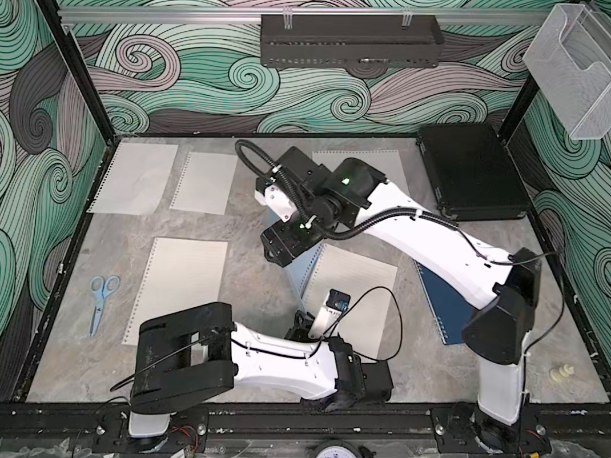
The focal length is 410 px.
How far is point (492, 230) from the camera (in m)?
1.021
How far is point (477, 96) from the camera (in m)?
1.185
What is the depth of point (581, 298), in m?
0.952
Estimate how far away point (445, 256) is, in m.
0.482
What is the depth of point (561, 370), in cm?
77.8
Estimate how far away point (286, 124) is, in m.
1.255
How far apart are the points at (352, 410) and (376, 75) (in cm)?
80.0
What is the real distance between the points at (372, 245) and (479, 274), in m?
0.529
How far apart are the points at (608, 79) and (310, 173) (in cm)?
58.8
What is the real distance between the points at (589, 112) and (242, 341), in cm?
76.9
